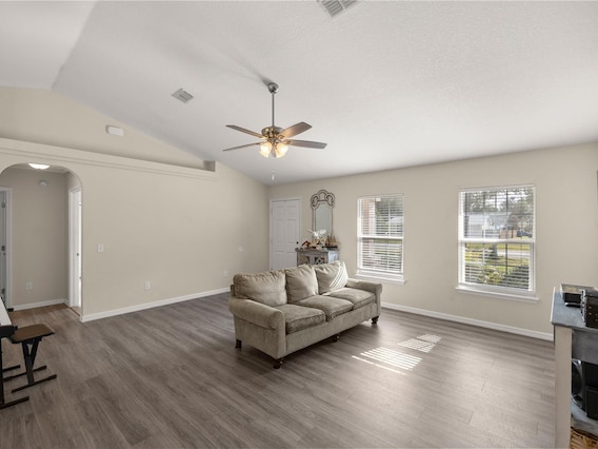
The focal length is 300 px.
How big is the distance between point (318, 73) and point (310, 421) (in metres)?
3.20

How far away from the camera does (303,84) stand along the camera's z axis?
3.34 m

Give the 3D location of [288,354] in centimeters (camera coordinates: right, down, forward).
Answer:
(-12, 149, 338)

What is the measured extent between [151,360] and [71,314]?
8.97 feet

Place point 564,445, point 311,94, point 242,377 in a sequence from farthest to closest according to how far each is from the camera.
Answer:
point 311,94 → point 242,377 → point 564,445

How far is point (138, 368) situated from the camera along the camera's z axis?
309 centimetres

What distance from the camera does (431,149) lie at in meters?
4.33

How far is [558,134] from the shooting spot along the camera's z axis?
352cm

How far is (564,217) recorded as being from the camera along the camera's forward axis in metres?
3.78

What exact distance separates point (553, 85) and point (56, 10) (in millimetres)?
4713

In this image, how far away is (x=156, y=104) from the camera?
4.43m

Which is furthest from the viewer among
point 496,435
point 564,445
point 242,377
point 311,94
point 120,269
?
point 120,269

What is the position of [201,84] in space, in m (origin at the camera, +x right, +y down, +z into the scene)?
(-1.23, -1.76, 3.72)

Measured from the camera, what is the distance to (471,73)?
2.73m

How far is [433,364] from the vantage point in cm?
319

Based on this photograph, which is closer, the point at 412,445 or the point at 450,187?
the point at 412,445

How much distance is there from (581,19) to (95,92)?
5.51 meters

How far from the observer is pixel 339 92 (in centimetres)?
337

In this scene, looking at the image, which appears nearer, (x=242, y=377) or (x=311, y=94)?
(x=242, y=377)

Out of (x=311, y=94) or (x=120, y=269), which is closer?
(x=311, y=94)

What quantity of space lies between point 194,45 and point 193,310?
13.3 ft

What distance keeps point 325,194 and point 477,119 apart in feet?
10.8

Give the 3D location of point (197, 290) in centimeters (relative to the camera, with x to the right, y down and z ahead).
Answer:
(-211, 137, 610)
